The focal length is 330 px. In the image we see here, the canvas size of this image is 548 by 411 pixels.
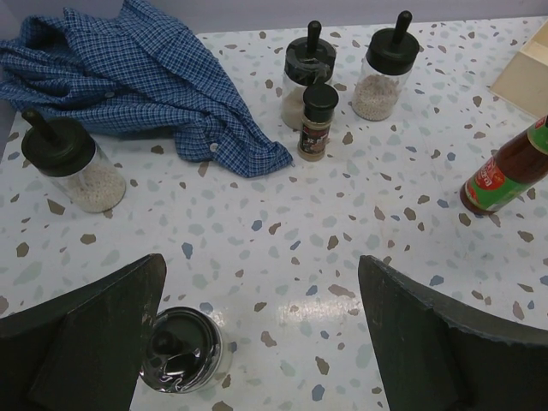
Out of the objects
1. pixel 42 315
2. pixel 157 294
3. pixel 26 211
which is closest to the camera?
pixel 42 315

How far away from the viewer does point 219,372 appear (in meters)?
0.329

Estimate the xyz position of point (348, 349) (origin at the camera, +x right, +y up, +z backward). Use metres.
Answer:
(0.073, -0.151, -0.355)

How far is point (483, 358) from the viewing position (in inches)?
2.40

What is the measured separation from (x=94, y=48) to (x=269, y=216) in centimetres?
31.4

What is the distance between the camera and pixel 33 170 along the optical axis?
446 mm

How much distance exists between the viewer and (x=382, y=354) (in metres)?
0.116

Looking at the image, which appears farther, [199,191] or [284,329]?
[199,191]

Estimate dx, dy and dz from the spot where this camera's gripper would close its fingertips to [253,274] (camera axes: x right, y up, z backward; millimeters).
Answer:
(-22, -53, -241)

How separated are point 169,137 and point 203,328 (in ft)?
1.008

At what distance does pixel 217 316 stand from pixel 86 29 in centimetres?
40.3

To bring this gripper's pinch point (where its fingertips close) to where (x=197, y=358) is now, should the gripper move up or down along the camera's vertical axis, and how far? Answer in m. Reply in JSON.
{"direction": "down", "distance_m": 0.087}

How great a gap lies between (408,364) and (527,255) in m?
0.415

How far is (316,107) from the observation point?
1.224 ft

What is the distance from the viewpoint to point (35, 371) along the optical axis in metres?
0.068

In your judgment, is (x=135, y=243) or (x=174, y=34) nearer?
(x=135, y=243)

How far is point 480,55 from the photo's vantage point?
1.881ft

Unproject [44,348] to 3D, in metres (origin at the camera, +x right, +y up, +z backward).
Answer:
(-0.050, -0.030, -0.070)

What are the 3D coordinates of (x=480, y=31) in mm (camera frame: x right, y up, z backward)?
(368, 323, -603)

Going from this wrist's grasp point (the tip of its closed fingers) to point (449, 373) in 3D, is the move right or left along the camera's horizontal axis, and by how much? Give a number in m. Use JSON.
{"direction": "right", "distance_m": 0.046}

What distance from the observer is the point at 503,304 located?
381 millimetres

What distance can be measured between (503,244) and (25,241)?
0.590 m

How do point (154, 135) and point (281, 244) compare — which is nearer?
point (281, 244)

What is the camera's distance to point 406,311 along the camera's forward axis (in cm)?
9.6

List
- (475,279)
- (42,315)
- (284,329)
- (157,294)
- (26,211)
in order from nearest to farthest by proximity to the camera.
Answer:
(42,315) < (157,294) < (284,329) < (475,279) < (26,211)

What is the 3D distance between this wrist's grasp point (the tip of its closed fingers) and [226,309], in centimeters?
24.5

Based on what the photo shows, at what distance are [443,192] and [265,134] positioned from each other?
258mm
